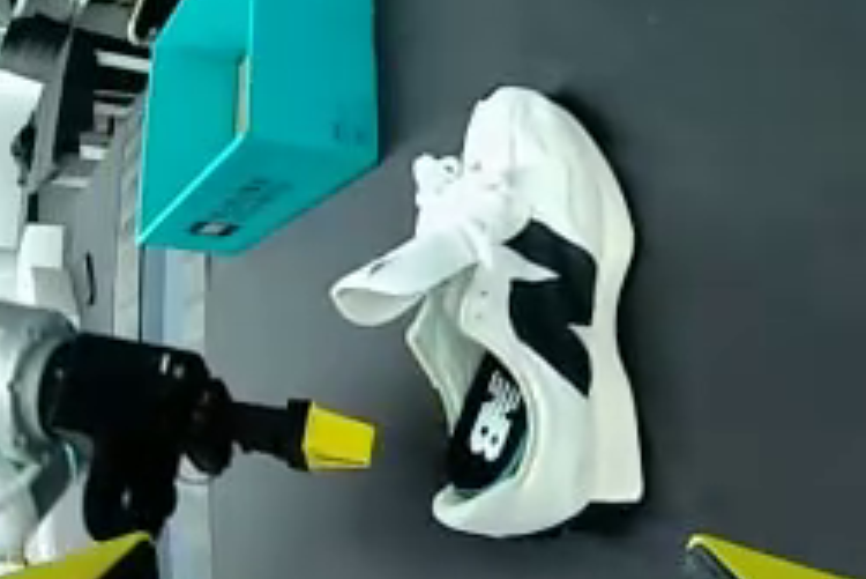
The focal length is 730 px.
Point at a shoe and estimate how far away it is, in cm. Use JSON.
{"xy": [535, 317], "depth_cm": 40.6}
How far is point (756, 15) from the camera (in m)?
0.37
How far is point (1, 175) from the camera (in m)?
4.13
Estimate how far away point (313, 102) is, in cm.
65.2
